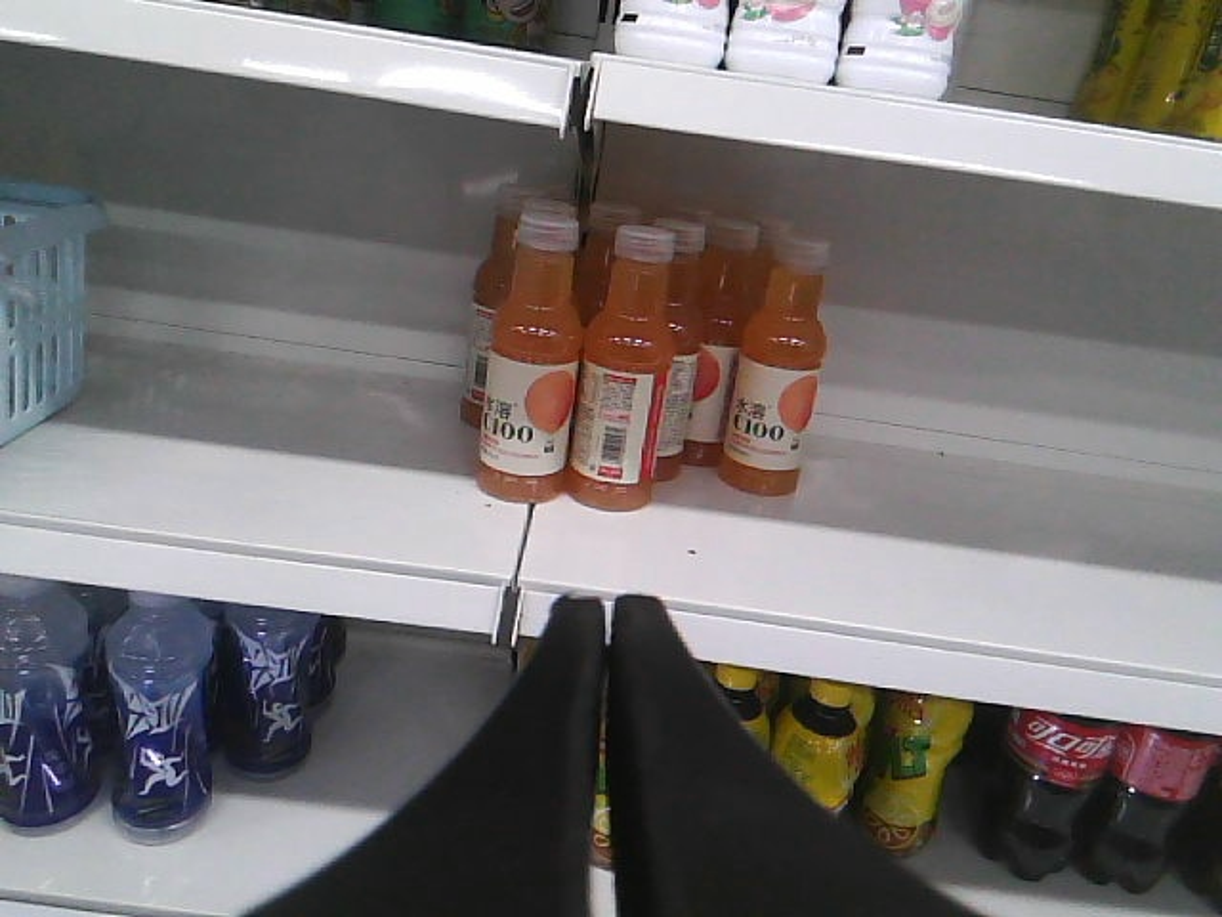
Which way must the orange juice bottle move to reach the light blue basket at 44,218, left or right? Answer: left
Does the width of the orange juice bottle fall short of 9 centimetres? Answer: yes
In the wrist camera image, does the orange juice bottle need to be moved right or left to be at the red coke? Answer: right
Which vertical direction in the frame gets the orange juice bottle over to the red coke? Answer: down
On screen, relative to the red coke, is the light blue basket at 44,218 up or down? Answer: up
